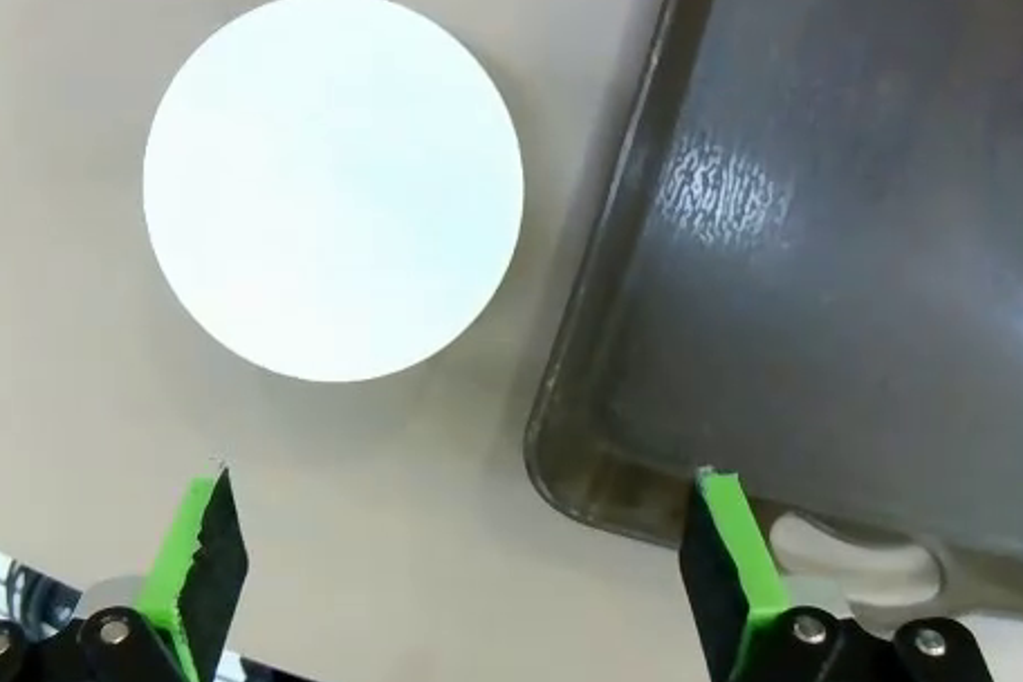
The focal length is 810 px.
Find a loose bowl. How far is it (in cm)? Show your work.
Position in the image: (333, 187)
Opposite edges: (196, 50), (470, 324)
Size in the image = √((470 - 196)² + (324 - 50)²) = 387 px
Real size ≈ 11.3 cm
Distance = focal length × real size / size in the image = 810 × 11.3 / 387 = 23.7 cm
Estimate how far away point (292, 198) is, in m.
0.229
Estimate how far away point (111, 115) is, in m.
0.280
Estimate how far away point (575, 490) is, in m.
0.268
